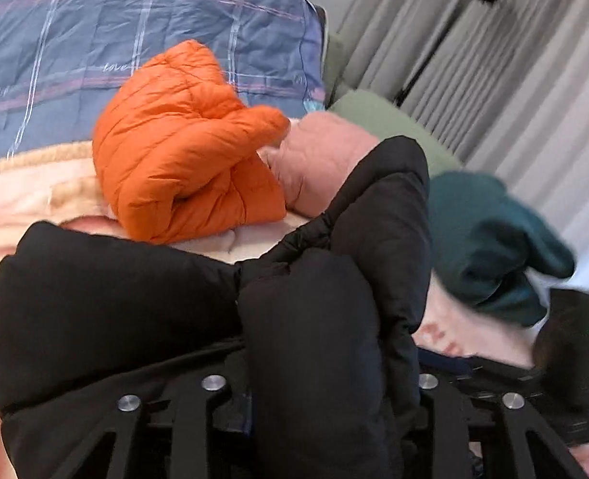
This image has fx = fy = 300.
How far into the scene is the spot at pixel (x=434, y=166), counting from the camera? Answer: 87.7cm.
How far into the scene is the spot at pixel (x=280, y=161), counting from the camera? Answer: 45.7cm.
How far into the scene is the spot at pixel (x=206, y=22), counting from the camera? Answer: 73.8cm.
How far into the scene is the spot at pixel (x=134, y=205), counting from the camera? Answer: 25.2cm.
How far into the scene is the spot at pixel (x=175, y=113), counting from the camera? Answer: 30.4cm.
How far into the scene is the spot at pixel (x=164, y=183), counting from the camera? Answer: 25.9cm.
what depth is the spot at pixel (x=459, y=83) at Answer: 91.7cm.
